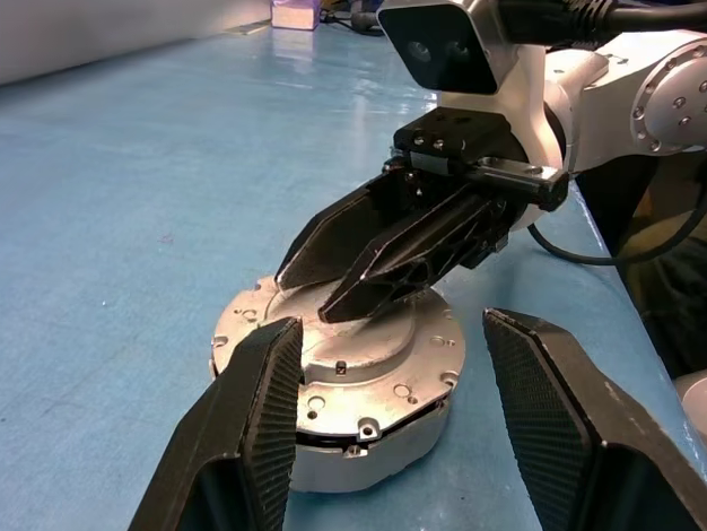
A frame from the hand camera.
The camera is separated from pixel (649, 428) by 6 centimeters.
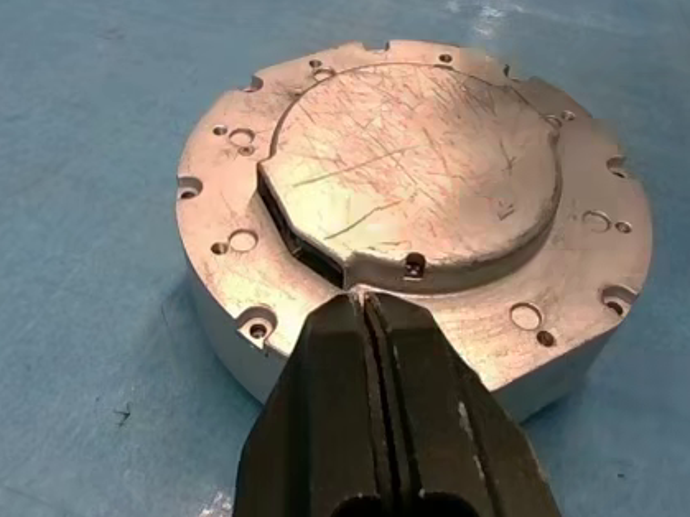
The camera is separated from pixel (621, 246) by 13 centimeters.
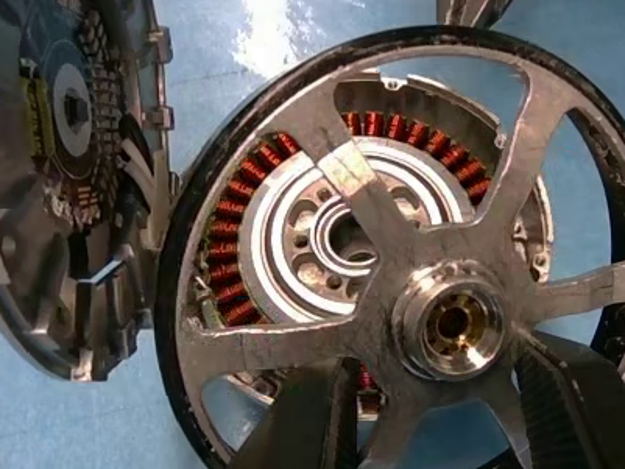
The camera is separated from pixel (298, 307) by 13 centimeters.
